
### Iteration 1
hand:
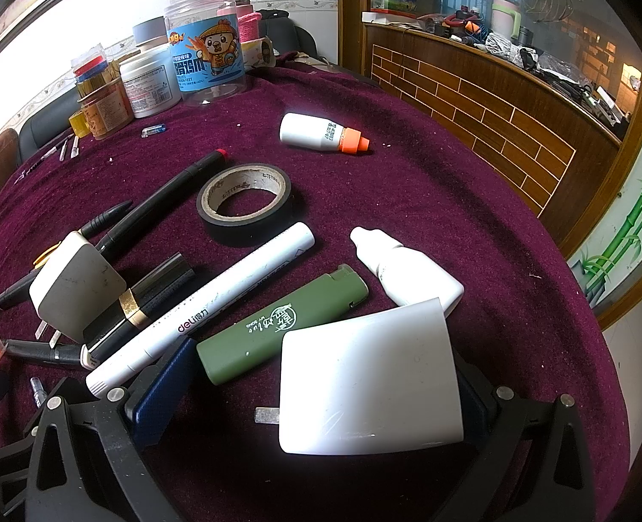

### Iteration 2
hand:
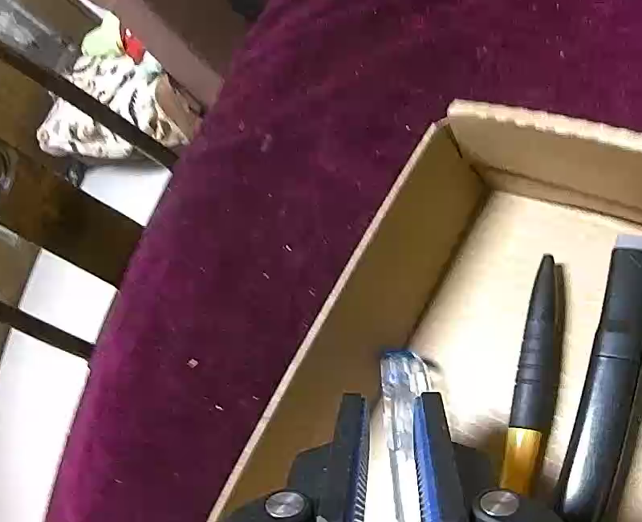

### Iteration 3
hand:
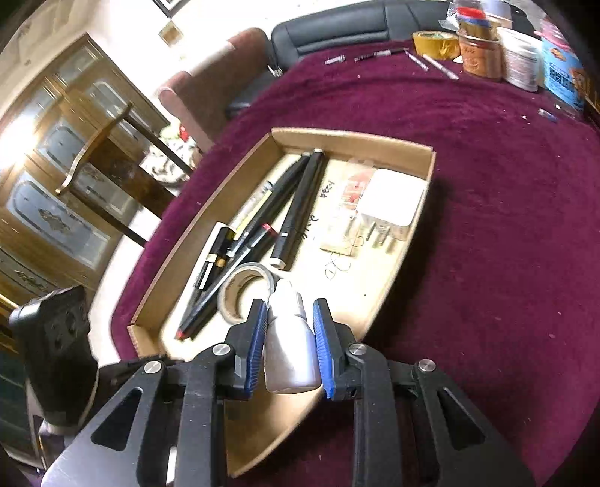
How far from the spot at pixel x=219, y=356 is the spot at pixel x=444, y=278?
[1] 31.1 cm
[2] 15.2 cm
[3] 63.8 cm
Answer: 2
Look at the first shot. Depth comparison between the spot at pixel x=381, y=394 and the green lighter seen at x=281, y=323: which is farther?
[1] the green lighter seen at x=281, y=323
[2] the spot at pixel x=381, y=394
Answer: 1
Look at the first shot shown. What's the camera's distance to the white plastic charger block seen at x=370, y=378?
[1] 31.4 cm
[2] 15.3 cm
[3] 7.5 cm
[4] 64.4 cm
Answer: 3
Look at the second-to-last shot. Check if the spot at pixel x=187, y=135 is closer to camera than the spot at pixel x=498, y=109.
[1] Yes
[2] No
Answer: 2
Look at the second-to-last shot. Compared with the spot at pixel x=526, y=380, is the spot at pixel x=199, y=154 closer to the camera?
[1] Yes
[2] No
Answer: 2
